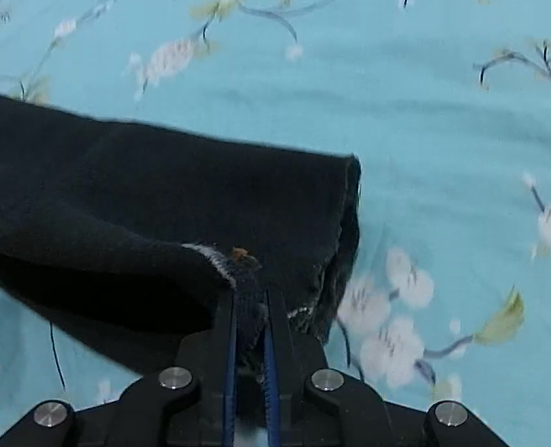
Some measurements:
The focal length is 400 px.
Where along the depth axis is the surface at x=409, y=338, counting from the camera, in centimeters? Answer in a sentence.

That's 15.3 centimetres.

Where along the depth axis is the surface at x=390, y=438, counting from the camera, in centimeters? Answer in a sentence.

That's 6.5 centimetres.

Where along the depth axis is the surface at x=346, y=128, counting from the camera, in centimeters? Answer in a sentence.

That's 20.0 centimetres.

